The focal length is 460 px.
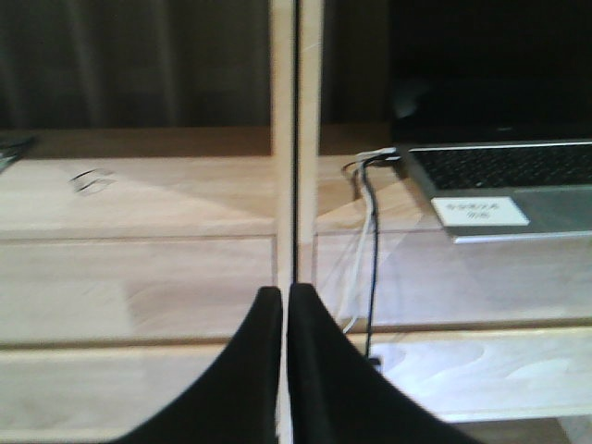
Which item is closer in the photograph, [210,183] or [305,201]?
[305,201]

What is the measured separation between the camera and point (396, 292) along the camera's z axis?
51.2cm

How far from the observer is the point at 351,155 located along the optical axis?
24.03 inches

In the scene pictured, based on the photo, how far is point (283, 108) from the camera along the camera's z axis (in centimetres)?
40.6

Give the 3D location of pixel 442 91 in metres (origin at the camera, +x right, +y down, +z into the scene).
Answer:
(0.207, -0.148, 0.604)

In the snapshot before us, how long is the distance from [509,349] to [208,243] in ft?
1.258

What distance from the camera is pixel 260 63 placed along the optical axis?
0.765 m

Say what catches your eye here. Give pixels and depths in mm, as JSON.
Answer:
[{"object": "dark curtain", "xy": [138, 65], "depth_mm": 761}]

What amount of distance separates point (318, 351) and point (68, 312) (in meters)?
0.502

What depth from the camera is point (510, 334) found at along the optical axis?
54.4 cm

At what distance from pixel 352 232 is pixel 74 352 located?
14.00 inches

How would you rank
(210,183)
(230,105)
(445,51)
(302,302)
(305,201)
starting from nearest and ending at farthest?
(302,302)
(305,201)
(210,183)
(445,51)
(230,105)

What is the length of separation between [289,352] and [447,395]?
0.573 metres

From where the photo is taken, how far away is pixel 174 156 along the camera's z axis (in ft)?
2.016

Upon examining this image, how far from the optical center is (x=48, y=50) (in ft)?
2.447

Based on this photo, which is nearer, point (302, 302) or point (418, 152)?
point (302, 302)

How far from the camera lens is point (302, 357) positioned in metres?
0.083

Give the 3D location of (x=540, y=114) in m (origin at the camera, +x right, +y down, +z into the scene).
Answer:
(0.341, -0.119, 0.613)
